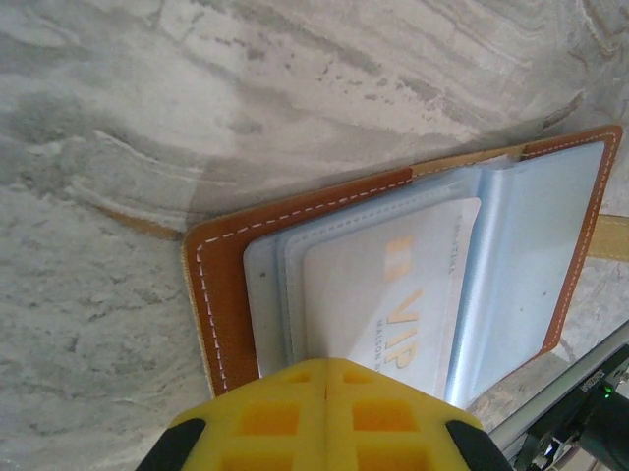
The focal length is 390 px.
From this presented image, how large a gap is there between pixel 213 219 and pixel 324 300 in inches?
1.21

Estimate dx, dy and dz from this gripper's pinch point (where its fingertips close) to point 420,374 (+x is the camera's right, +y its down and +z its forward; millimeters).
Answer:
(30, 9, 28)

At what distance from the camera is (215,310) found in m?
0.076

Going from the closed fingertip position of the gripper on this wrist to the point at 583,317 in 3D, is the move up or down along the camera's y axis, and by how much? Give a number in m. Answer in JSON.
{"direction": "down", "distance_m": 0.021}

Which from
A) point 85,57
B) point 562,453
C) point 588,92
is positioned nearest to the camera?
point 85,57

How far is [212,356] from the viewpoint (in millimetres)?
80

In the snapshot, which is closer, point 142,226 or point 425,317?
point 142,226

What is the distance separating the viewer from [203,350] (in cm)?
7.9

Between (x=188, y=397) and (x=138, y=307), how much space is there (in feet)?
0.094

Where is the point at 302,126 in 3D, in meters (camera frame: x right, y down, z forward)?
(-0.003, -0.022, 0.076)

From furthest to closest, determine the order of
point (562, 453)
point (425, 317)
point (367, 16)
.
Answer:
point (562, 453) → point (425, 317) → point (367, 16)

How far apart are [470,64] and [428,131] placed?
0.065ft

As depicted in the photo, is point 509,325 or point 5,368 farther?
point 509,325

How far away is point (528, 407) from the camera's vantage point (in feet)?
0.911

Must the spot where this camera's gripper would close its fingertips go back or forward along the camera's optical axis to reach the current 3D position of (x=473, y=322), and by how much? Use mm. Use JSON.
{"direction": "forward", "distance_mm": 34}

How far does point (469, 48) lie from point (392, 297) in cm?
6.5

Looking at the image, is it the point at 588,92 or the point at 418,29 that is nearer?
the point at 418,29

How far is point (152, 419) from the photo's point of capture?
0.274 ft

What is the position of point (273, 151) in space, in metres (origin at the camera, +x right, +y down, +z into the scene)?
(-0.009, -0.016, 0.074)

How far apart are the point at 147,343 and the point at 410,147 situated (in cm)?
7.4

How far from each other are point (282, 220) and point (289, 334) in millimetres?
26

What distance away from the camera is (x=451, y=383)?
0.137 meters

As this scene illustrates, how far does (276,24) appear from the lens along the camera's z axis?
65 millimetres

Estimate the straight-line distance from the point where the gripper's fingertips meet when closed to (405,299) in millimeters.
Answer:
30

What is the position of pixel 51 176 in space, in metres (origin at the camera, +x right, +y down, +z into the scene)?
(-0.039, -0.009, 0.055)

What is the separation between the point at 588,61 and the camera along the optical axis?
12.9cm

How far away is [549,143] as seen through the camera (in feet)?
0.398
